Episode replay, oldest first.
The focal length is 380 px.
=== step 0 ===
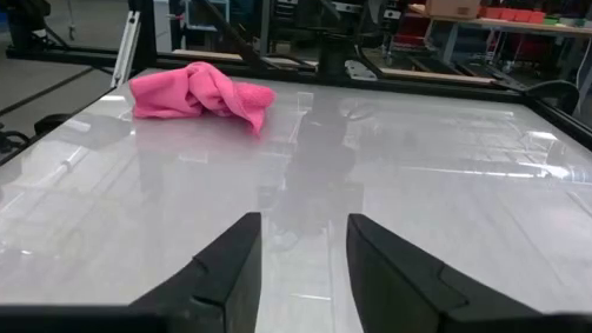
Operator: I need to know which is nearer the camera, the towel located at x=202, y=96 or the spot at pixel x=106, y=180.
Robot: Between the towel located at x=202, y=96 and the spot at pixel x=106, y=180, the one closer to the camera is the spot at pixel x=106, y=180.
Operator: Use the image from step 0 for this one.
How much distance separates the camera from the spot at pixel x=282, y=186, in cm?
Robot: The range from the camera to the spot at pixel x=282, y=186 is 39.0 centimeters.
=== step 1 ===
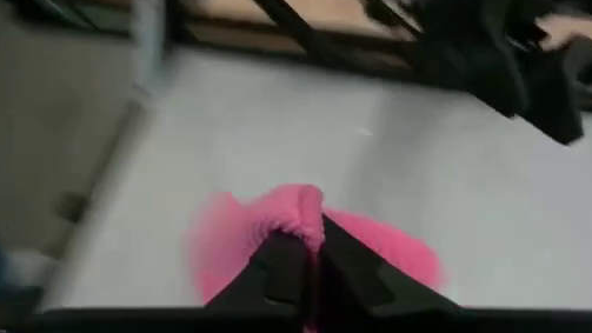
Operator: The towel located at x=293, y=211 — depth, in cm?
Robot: The towel located at x=293, y=211 appears at a camera distance of 9.7 centimeters.
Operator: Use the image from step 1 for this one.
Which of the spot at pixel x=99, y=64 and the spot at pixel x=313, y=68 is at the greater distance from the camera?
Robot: As for the spot at pixel x=99, y=64 and the spot at pixel x=313, y=68, the farther away is the spot at pixel x=99, y=64.
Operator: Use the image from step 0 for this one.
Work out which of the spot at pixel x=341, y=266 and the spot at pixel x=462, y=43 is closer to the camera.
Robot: When the spot at pixel x=341, y=266 and the spot at pixel x=462, y=43 are compared by distance to the camera, the closer is the spot at pixel x=341, y=266.
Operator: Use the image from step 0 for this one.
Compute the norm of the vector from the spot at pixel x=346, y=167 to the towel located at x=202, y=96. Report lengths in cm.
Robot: Between the spot at pixel x=346, y=167 and the towel located at x=202, y=96, the distance is 21.0 centimeters.
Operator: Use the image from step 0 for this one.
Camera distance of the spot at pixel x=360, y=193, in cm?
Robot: Looking through the camera, the spot at pixel x=360, y=193 is about 39.5 centimeters away.
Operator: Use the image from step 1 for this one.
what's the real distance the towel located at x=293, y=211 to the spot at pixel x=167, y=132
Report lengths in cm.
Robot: Measured in 3D, the distance from the towel located at x=293, y=211 to the spot at pixel x=167, y=132 is 41.4 centimeters.
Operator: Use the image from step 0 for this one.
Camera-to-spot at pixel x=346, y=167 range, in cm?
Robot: The camera is separated from the spot at pixel x=346, y=167 by 43.8 centimeters.
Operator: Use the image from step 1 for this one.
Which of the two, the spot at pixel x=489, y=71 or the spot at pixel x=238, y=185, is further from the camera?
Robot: When the spot at pixel x=489, y=71 and the spot at pixel x=238, y=185 are compared by camera distance, the farther is the spot at pixel x=238, y=185.
